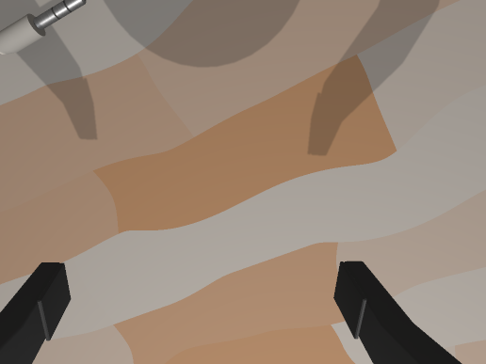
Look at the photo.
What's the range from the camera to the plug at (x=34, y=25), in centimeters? Approx. 15.6 centimeters
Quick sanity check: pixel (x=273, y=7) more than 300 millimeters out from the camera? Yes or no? No
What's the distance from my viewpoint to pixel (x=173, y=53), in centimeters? Approx. 17.3 centimeters
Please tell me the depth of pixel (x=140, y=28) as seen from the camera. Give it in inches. Approx. 6.6 inches
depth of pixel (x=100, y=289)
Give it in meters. Approx. 0.222 meters
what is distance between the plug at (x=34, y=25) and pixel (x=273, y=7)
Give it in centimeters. Approx. 12.4 centimeters
